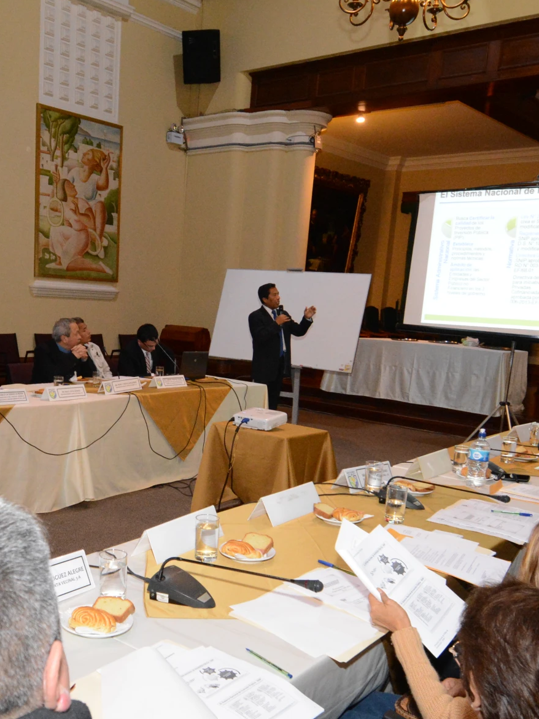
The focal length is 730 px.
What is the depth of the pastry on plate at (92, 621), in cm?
149.4
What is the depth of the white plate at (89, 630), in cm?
150.4
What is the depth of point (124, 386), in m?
4.81
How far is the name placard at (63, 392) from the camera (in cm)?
430.1
